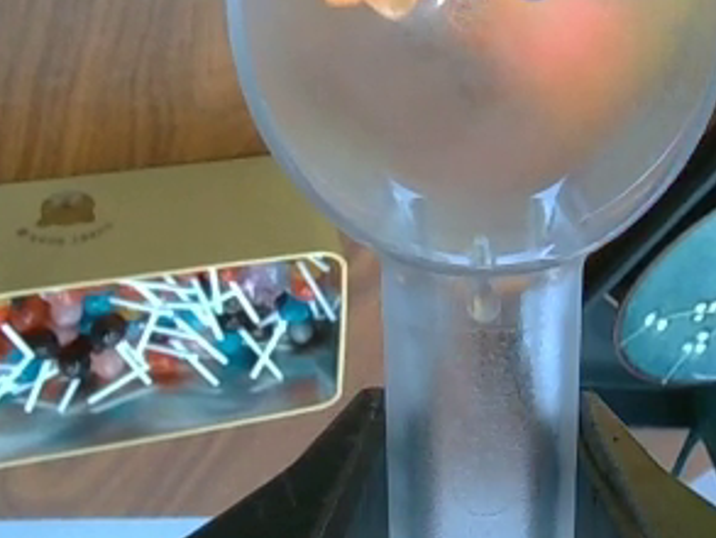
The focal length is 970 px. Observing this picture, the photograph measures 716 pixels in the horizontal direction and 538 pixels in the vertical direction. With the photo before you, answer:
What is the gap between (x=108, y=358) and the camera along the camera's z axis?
0.426 metres

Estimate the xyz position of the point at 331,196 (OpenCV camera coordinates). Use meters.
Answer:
(-0.003, -0.009, 0.120)

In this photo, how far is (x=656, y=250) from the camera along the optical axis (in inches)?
17.26

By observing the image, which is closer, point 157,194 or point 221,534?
point 221,534

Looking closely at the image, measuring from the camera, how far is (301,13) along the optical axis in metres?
0.114

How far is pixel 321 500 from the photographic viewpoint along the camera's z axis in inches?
3.77

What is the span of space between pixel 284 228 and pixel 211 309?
0.081 metres

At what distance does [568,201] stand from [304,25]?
38 mm

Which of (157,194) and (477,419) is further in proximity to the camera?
(157,194)

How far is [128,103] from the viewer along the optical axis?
1.130 feet

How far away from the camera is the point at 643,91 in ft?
0.364

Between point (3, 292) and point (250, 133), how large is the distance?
0.332ft

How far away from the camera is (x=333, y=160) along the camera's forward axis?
0.387ft

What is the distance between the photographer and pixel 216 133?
1.191ft

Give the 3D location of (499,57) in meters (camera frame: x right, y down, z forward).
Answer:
(0.016, -0.024, 0.110)

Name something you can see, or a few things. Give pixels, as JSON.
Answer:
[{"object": "clear scoop", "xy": [631, 18]}]

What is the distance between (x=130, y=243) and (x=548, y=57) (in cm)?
25.7

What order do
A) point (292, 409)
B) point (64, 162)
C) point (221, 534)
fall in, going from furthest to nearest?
point (292, 409)
point (64, 162)
point (221, 534)
